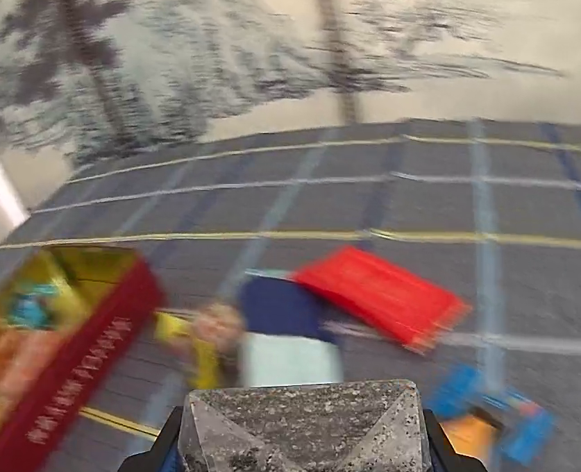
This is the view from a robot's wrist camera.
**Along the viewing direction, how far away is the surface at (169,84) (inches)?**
31.3 in

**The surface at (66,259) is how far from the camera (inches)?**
16.5 in

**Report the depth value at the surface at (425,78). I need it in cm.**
65.7 cm

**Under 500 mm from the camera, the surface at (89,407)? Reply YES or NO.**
YES

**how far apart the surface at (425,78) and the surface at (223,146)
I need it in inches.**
13.8 in

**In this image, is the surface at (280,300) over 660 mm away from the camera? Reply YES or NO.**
NO

